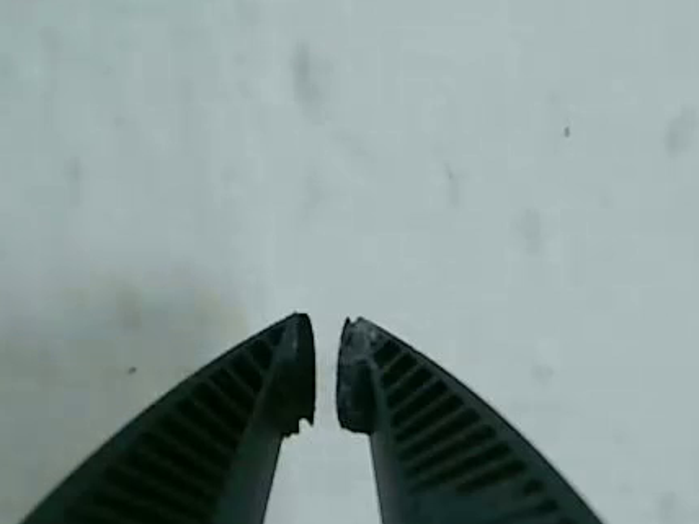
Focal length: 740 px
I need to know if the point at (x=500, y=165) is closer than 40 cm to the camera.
Yes.
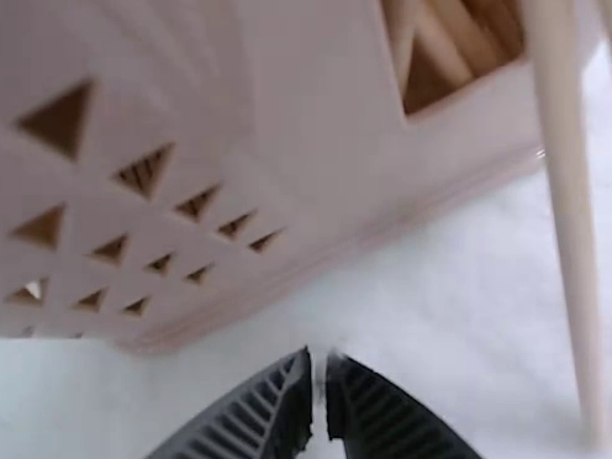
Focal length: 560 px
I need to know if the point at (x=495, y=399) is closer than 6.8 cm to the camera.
No.
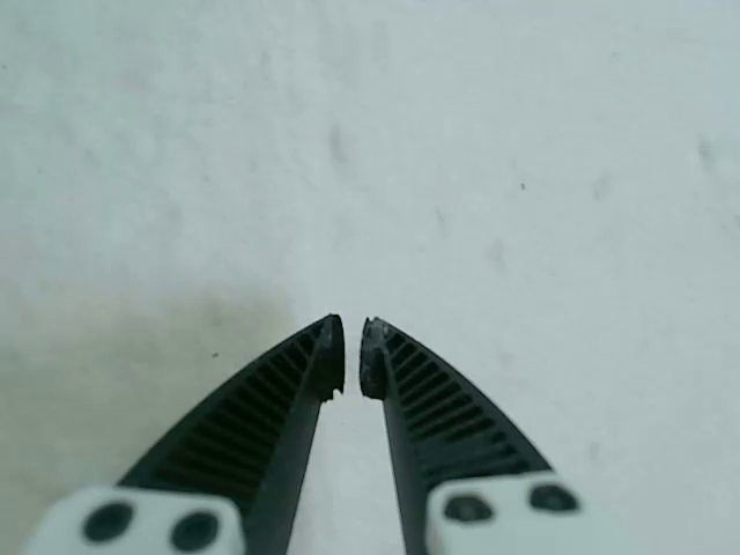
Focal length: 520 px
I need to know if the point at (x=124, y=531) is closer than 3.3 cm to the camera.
No.
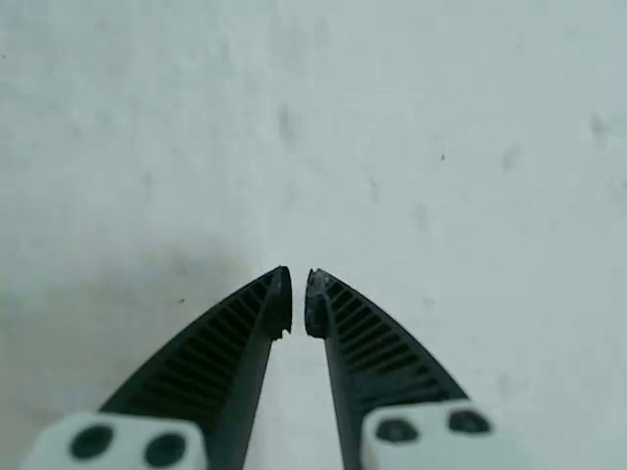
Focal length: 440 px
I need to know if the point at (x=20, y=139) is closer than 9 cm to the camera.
No.
